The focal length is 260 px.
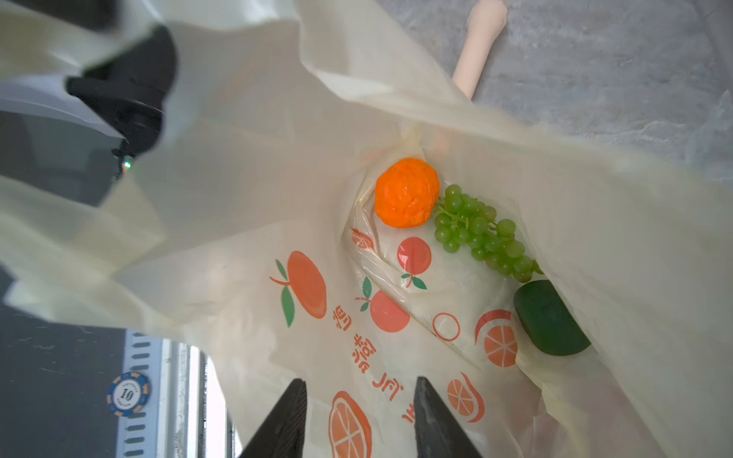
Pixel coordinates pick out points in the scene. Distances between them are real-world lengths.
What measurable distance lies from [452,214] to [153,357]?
14.72 inches

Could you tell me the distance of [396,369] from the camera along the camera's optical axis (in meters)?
0.263

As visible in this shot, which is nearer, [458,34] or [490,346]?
[490,346]

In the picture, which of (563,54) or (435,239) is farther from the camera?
(563,54)

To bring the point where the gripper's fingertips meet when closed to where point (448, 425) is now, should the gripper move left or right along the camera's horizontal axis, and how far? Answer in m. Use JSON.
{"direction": "right", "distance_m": 0.024}

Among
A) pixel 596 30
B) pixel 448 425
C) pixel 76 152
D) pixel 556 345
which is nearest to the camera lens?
pixel 448 425

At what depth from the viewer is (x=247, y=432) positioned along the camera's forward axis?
0.145m

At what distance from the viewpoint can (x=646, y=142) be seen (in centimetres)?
35.2

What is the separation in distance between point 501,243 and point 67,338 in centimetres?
50.2

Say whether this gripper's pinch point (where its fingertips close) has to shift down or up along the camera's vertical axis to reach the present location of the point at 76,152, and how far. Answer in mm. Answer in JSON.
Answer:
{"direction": "up", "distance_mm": 155}

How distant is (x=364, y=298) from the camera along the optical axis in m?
0.290

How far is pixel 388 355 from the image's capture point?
0.883ft

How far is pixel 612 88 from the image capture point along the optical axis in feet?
1.212

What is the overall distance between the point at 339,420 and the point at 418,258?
0.593 ft

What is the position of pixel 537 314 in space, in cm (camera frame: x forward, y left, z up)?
(26.3, -18.6, -7.1)

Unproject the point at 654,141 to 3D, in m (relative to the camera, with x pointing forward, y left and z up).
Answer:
(0.353, -0.408, 0.126)

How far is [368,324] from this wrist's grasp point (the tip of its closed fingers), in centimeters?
18.6

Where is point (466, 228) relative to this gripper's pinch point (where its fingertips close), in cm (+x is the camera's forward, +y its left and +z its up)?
(20.0, -12.5, 6.3)

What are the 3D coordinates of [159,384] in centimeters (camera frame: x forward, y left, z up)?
(28.6, 22.0, -15.0)

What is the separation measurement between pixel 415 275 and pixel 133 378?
337 mm

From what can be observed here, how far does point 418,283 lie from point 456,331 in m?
0.065

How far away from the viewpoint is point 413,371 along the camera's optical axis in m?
0.271

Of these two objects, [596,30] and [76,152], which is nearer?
[76,152]

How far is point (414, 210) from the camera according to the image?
0.286 m

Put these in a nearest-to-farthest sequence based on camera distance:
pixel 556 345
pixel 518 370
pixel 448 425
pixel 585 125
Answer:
pixel 448 425 → pixel 556 345 → pixel 518 370 → pixel 585 125

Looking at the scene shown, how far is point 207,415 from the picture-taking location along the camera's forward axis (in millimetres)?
281

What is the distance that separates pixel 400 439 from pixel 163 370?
0.265m
